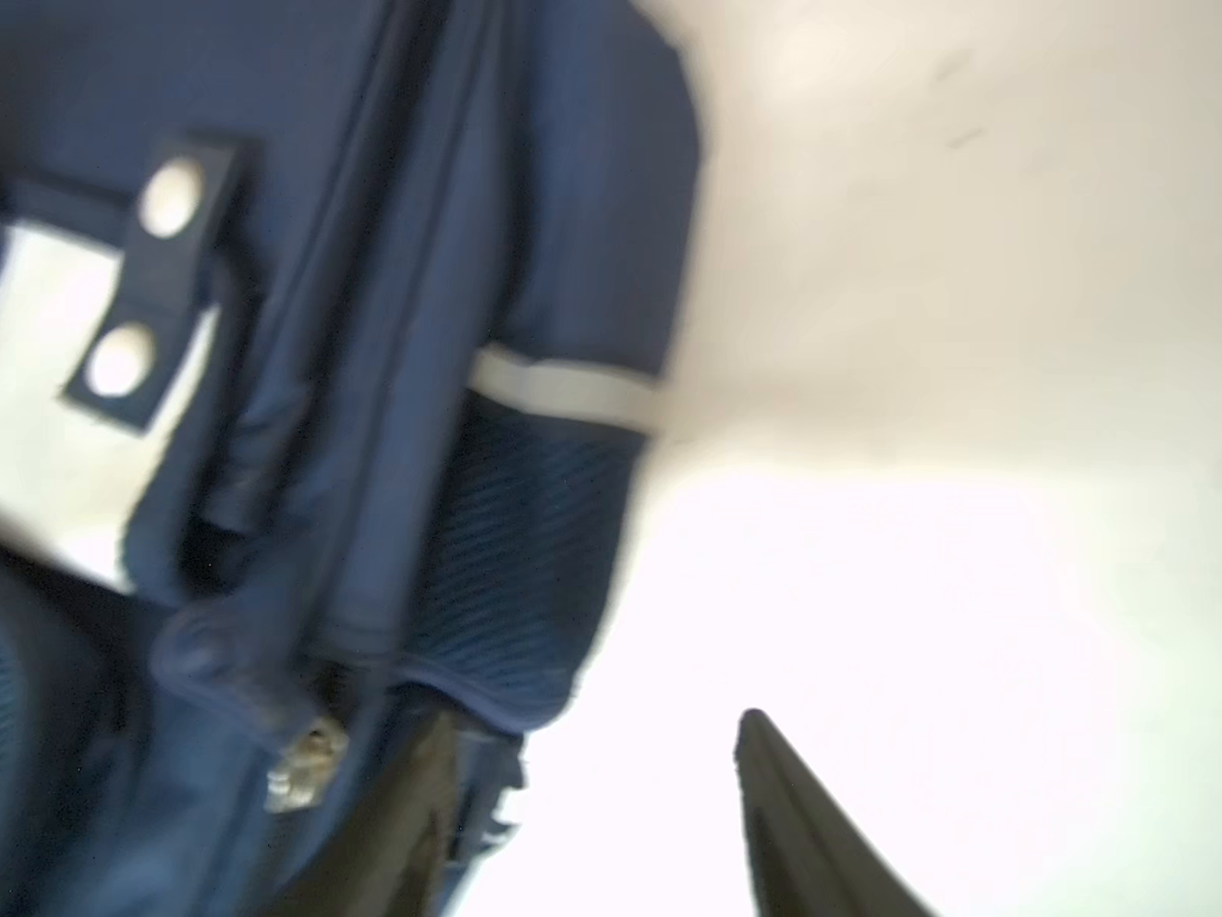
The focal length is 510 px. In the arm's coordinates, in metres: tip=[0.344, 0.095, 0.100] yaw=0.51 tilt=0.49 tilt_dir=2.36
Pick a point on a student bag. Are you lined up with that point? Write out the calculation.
Student bag: pixel (361, 318)
Where the gripper would land: (624, 598)
Error right in the image: about -0.053 m
Error up in the image: about 0.077 m
Image right, in the arm's axes = (cos(yaw), sin(yaw)) = (cos(0.51), sin(0.51)) = (0.873, 0.488)
Image up, in the arm's axes = (-sin(yaw), cos(yaw)) = (-0.488, 0.873)
Move = error right * image right + error up * image up = -0.053 * (0.873, 0.488) + 0.077 * (-0.488, 0.873) = (-0.084, 0.041) m
New position = tip + move = (0.344, 0.095) + (-0.084, 0.041) = (0.260, 0.136) m
Distance to move = sqrt((-0.084)^2 + 0.041^2) = 0.093 m
Lined up (within 0.02 m)? 0.093 >= 0.02, so no
